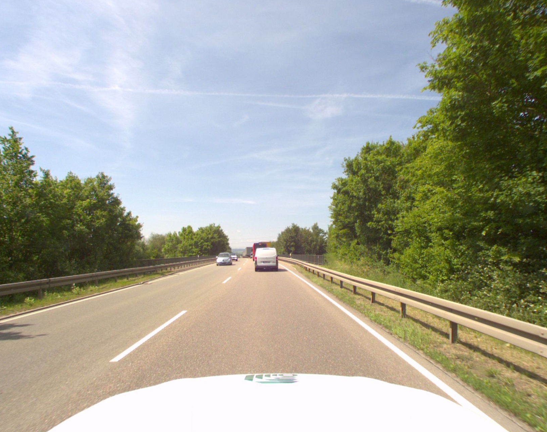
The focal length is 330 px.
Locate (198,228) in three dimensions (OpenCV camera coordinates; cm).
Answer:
(-1832, 323, 7926)

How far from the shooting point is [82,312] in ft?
28.3

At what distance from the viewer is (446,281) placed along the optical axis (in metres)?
9.89

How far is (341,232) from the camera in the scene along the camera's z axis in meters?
27.2

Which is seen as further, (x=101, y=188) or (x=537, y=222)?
(x=101, y=188)

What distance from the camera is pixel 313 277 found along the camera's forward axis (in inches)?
709

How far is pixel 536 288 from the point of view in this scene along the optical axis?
7050mm

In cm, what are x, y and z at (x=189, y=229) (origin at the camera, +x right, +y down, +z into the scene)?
(-1971, 330, 7594)

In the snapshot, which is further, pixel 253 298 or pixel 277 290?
pixel 277 290

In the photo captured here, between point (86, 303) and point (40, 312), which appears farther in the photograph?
point (86, 303)

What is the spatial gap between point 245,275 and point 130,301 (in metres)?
11.8

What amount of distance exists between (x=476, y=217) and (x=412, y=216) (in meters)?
4.52

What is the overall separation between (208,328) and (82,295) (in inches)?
307

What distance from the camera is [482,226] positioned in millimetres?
8768

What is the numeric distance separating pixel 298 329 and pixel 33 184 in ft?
54.3

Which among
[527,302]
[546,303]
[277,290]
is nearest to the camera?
[546,303]

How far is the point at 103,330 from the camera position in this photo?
641cm

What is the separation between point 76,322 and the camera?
7169 millimetres

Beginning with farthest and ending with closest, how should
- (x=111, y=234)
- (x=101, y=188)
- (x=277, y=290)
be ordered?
(x=111, y=234), (x=101, y=188), (x=277, y=290)

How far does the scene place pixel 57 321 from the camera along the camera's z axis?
750 centimetres

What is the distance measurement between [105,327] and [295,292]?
22.9ft

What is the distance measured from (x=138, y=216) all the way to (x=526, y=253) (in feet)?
94.4

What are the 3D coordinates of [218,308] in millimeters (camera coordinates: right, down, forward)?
(-1514, 2504, 8647)
